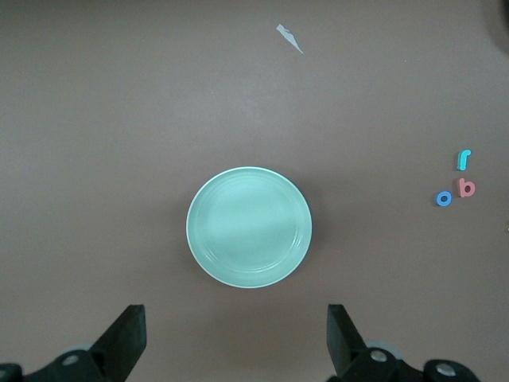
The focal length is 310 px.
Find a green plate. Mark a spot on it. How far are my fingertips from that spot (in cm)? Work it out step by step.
Where the fingertips would meet: at (237, 311), depth ≈ 16.4 cm
Green plate: at (248, 228), depth ≈ 50.7 cm
Ahead = object depth − fingertip depth = 50.7 − 16.4 = 34.3 cm
Right of the fingertips ≈ -0.4 cm
Down from the fingertips ≈ -0.6 cm
Distance = √(ahead² + right² + down²) = √(34.3² + (-0.4)² + (-0.6)²) = 34.3 cm
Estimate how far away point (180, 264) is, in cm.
52.2
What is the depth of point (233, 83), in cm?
47.6
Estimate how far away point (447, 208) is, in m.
0.51
